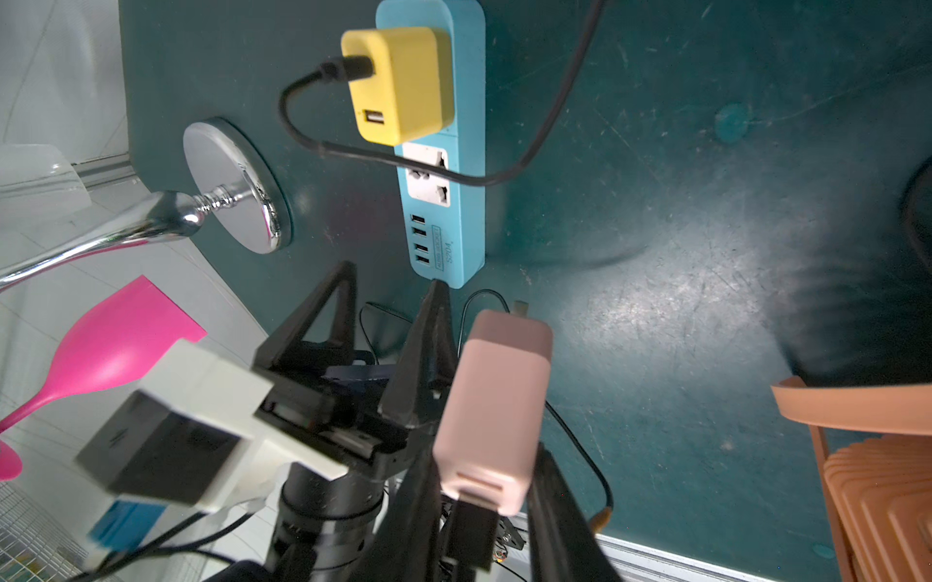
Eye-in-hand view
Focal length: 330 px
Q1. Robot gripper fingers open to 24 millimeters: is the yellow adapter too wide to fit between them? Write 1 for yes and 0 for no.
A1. 1

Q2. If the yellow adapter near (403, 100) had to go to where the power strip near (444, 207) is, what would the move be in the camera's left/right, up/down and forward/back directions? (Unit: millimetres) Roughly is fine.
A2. Right 14 millimeters; down 30 millimeters; forward 58 millimeters.

